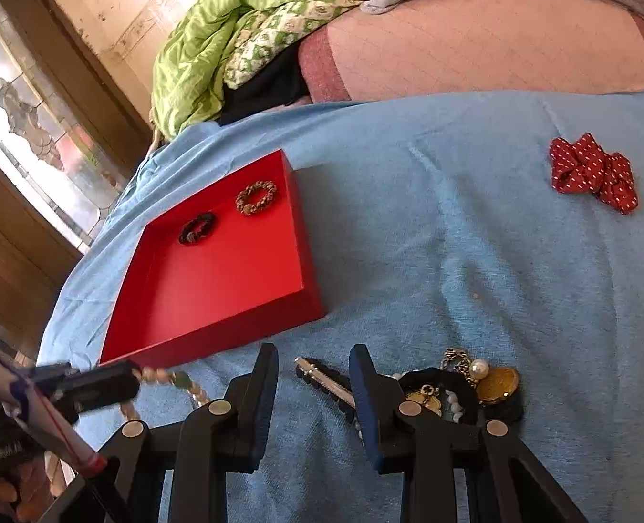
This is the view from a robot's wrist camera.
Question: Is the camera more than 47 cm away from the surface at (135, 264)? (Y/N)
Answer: N.

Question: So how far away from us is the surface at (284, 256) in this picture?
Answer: Around 26.6 cm.

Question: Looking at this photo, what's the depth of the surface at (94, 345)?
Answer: Around 30.3 cm.

